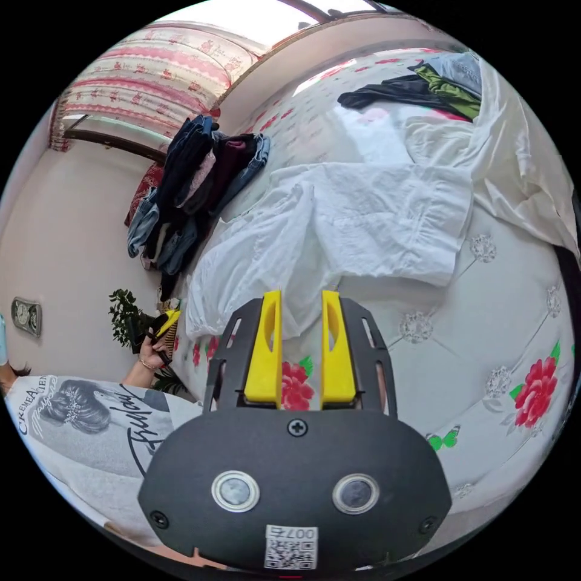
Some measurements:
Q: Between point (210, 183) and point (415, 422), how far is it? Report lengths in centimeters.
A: The distance is about 80.8 cm.
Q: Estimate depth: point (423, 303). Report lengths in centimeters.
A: Close to 14.7 cm.
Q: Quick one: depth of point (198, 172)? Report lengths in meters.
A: Around 0.463 m.
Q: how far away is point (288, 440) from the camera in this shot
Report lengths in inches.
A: 1.6 in, roughly.
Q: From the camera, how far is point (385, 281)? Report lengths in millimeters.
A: Point (385, 281) sits about 180 mm away.
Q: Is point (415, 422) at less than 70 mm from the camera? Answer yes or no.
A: no
